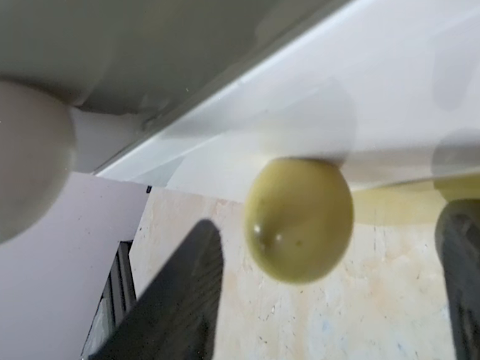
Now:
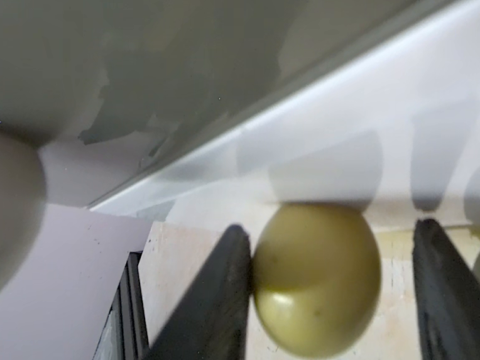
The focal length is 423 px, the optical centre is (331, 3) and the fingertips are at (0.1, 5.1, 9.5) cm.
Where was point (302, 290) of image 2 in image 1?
[286, 226]
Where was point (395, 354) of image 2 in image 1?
[378, 310]
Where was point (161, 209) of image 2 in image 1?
[164, 171]
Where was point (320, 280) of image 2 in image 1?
[302, 219]
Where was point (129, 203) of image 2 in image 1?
[136, 166]
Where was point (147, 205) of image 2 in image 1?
[152, 166]
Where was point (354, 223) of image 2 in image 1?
[332, 176]
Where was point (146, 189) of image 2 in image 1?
[153, 148]
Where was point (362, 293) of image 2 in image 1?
[336, 227]
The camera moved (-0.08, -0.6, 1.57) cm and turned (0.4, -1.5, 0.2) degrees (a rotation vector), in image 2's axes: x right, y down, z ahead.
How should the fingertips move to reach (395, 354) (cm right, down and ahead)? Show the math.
Same point in image 1: (378, 310)
Lens distortion: small
Without the rotation = (378, 310) rotated by (-0.4, 1.5, -0.2) degrees = (391, 315)
Parallax in y = 315 - 354 = -39 px
Pixels from centre = 315 - 3 = 312 px
Depth = (focal length * move down - pixels from centre * move ahead) / parallax = (423 * (-0.6) - 312 * 1.57) / (-39) = (-253.8 - 489.84) / (-39) = -743.64 / (-39) = 19.1 cm
Right of the camera: about 2.9 cm
Down from the camera: about 14.8 cm
From the fingertips = (right, down, depth) - fingertips = (2.9, 14.8, 19.1) - (0.1, 5.1, 9.5) = (2.8, 9.7, 9.6) cm
Is that point where the fingertips would close? no
